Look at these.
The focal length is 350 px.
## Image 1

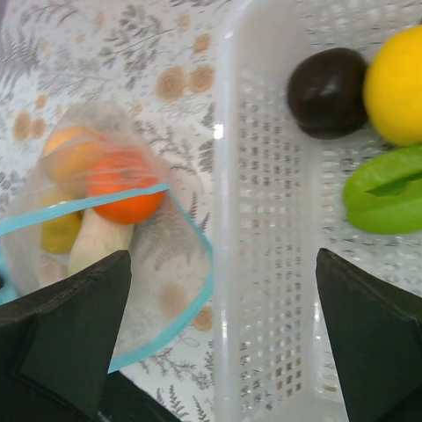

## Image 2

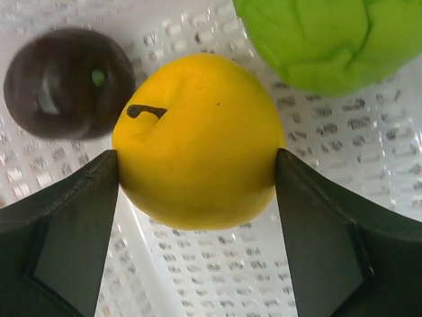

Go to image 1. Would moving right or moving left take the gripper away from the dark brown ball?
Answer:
left
